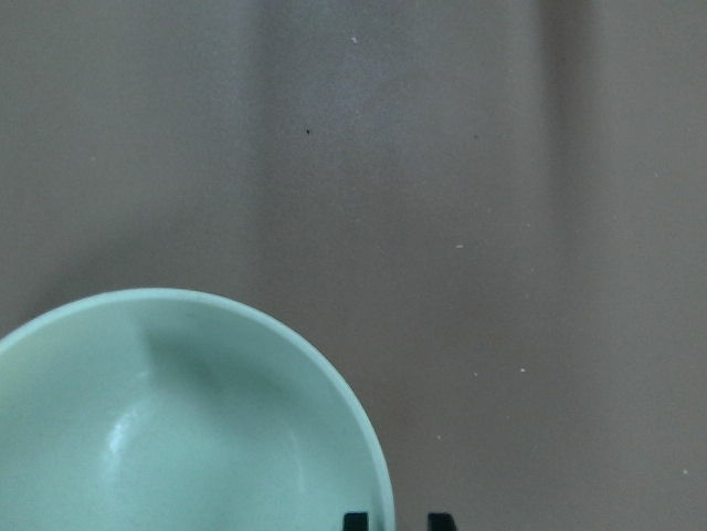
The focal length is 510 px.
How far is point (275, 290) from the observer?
0.203 meters

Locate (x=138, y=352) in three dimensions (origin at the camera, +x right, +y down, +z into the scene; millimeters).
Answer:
(-75, 31, 176)

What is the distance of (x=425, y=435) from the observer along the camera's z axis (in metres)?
0.201

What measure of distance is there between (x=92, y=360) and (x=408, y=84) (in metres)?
0.159

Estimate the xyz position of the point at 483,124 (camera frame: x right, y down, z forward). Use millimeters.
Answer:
(54, -58, 214)

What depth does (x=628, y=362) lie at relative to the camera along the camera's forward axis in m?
0.208

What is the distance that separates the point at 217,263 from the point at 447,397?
0.106m

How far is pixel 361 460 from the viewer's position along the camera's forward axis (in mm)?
150

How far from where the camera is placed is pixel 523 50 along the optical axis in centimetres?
21.8

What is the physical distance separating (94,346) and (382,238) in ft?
0.363

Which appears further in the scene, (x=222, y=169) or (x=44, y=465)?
(x=222, y=169)

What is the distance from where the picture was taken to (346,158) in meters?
0.209

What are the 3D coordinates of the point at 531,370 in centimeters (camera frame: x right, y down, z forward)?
(7.1, 4.3, 20.6)

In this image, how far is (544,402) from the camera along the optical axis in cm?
20.5

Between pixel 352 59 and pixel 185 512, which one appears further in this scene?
pixel 352 59

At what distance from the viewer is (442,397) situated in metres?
0.203

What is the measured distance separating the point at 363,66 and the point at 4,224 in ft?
0.512

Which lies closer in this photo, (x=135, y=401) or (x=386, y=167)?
(x=135, y=401)

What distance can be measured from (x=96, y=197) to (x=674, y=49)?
0.827 feet

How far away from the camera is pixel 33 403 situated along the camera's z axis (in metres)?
0.163
